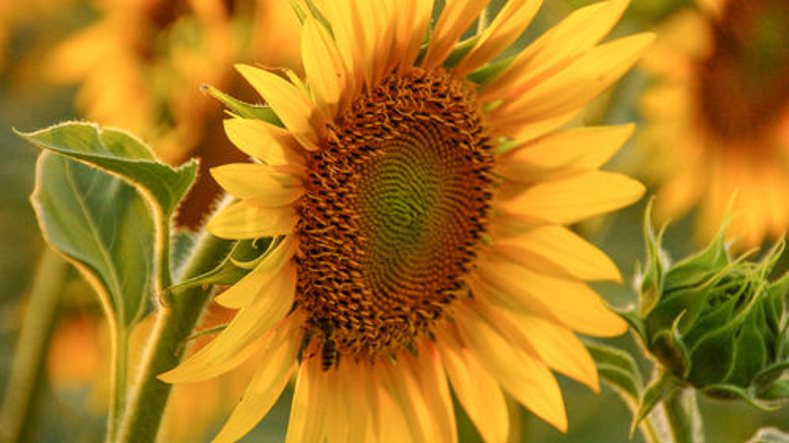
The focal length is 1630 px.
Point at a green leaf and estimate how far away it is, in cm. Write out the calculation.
Position in the image: (120, 160)
Edge pixels: (18, 133), (188, 189)
Apparent size = sqrt((188 - 18)^2 + (189 - 133)^2) = 179 px
Real size: about 4.7 cm
Depth = focal length * real size / apparent size = 1630 * 4.7 / 179 = 42.8 cm
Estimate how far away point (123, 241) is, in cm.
46.6
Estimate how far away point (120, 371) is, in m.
0.453
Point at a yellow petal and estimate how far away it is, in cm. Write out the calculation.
Position in the image: (575, 82)
Edge pixels: (494, 125), (654, 38)
Apparent size = sqrt((654 - 494)^2 + (125 - 38)^2) = 182 px
Real size: about 5.1 cm
Depth = focal length * real size / apparent size = 1630 * 5.1 / 182 = 45.7 cm
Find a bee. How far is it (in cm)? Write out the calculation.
Position in the image: (327, 344)
Edge pixels: (325, 319), (329, 369)
Apparent size = sqrt((329 - 325)^2 + (369 - 319)^2) = 50 px
Real size: about 1.4 cm
Depth = focal length * real size / apparent size = 1630 * 1.4 / 50 = 45.6 cm
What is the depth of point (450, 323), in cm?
49.5
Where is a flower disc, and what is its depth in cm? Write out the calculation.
Position in the image: (392, 212)
Edge pixels: (351, 353), (439, 73)
Apparent size = sqrt((439 - 351)^2 + (353 - 73)^2) = 294 px
Real size: about 8.4 cm
Depth = focal length * real size / apparent size = 1630 * 8.4 / 294 = 46.6 cm
